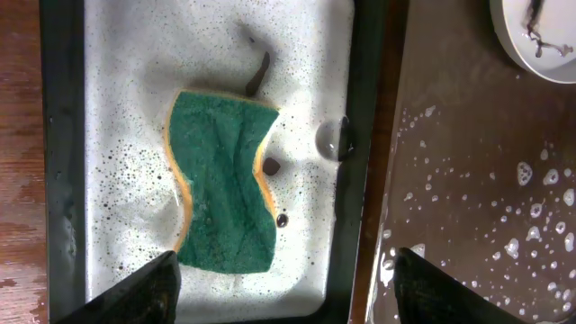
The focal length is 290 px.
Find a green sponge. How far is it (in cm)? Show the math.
Pixel: (220, 180)
Edge pixels: (219, 272), (222, 93)
Span in pixels = sqrt((222 - 219)**2 + (272 - 93)**2) = 179 px
Physical span ~ 11.3 cm
Depth = focal length * physical span / span in pixels = 290 * 11.3 / 179 = 18.3 cm
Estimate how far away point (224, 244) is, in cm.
18.7
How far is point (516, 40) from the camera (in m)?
0.255
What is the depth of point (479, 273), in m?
0.289
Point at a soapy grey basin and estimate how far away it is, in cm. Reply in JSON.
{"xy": [62, 162], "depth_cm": 16.2}
